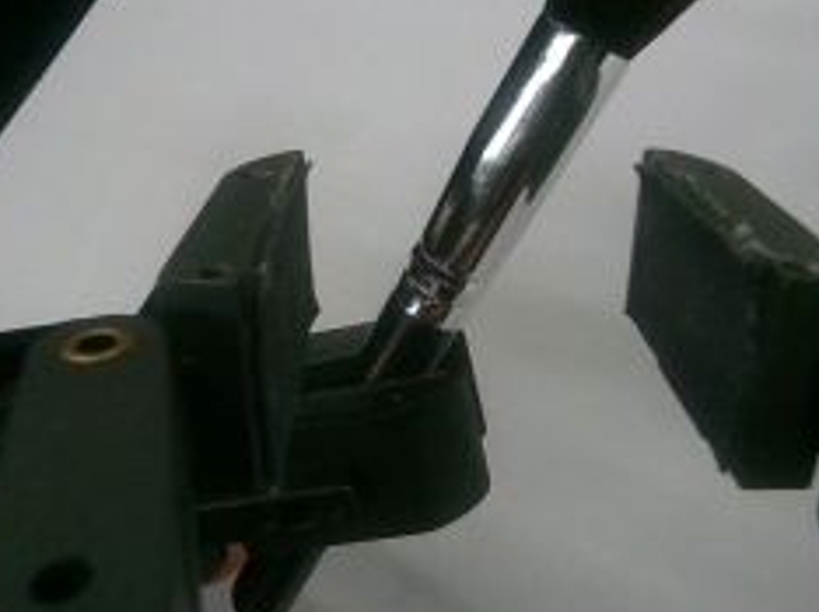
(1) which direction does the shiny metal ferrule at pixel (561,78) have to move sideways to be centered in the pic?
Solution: Left.
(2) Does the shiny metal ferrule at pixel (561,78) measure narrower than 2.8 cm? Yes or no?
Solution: Yes.
